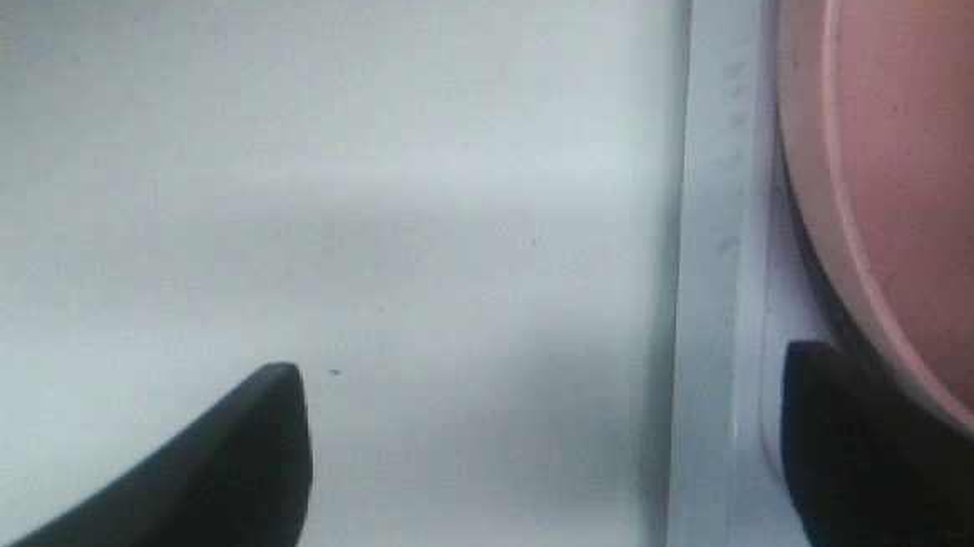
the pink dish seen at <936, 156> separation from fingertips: 5.2 inches
